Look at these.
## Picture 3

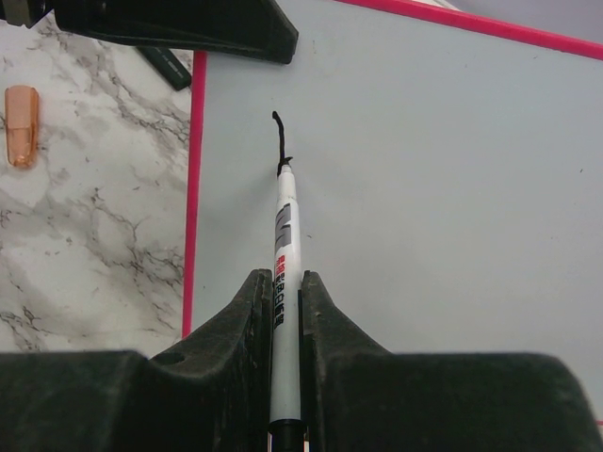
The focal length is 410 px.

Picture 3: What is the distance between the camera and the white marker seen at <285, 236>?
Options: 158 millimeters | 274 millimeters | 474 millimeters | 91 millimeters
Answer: 158 millimeters
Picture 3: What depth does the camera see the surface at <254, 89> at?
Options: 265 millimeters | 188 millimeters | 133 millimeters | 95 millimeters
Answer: 188 millimeters
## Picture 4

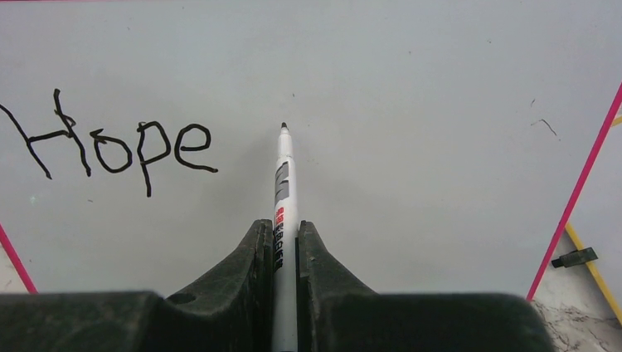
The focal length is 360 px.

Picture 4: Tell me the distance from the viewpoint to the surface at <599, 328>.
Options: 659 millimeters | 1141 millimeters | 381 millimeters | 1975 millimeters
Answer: 381 millimeters
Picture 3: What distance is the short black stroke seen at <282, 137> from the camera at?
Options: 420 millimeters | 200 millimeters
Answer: 200 millimeters
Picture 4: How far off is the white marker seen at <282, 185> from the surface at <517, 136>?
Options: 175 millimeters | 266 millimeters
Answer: 175 millimeters
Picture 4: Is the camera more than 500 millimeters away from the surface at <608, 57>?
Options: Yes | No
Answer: No
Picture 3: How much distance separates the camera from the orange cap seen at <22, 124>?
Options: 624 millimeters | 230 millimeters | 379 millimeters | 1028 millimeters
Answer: 379 millimeters
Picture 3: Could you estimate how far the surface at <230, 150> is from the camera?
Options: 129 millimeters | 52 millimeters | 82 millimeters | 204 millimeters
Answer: 204 millimeters
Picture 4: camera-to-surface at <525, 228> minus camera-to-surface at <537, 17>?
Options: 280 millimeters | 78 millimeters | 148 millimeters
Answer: 78 millimeters
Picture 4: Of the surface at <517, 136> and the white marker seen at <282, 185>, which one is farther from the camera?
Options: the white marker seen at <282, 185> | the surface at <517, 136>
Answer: the surface at <517, 136>
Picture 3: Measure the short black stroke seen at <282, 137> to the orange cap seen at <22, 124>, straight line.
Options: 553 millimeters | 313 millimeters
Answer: 313 millimeters
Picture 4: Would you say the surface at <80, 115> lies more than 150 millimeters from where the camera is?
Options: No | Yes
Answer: Yes
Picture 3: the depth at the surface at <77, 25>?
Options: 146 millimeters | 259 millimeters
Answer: 146 millimeters
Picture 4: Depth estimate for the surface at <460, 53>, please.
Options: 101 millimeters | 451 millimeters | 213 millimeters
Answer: 213 millimeters
